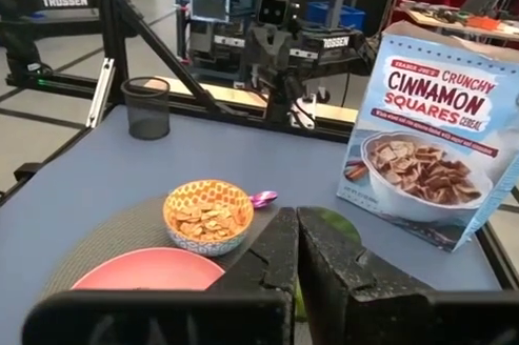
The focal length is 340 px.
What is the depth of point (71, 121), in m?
2.33
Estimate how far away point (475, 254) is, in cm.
51.3
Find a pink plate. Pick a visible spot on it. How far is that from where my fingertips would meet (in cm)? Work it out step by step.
Where the fingertips would meet: pixel (292, 220), depth ≈ 10.9 cm
Pink plate: pixel (152, 268), depth ≈ 40.9 cm
Forward = object depth - fingertip depth = 40.9 - 10.9 = 30.0 cm
Right of the fingertips ≈ -14.1 cm
Down from the fingertips ≈ 11.0 cm
Total distance = sqrt(forward^2 + right^2 + down^2) = sqrt(30.0^2 + (-14.1)^2 + 11.0^2) = 34.9 cm
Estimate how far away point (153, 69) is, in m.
2.56
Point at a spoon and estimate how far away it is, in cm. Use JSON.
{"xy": [262, 198], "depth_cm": 54.1}
